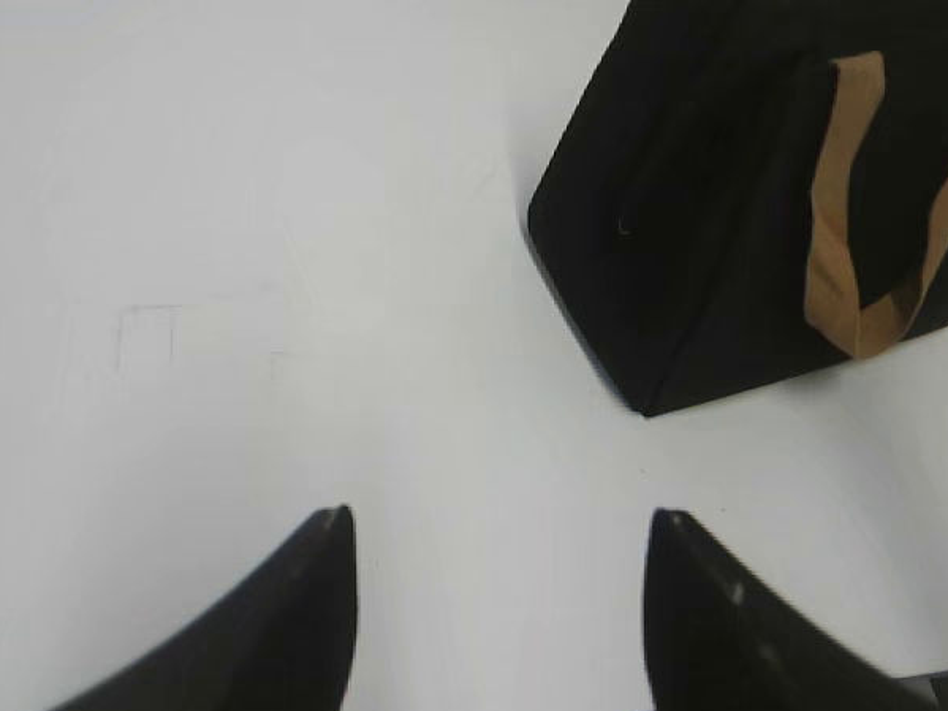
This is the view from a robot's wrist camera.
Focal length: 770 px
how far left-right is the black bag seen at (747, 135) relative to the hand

Right 0.099 m.

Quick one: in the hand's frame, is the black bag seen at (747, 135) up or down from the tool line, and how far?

Up 0.046 m.

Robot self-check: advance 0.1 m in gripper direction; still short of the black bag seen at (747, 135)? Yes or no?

Yes.

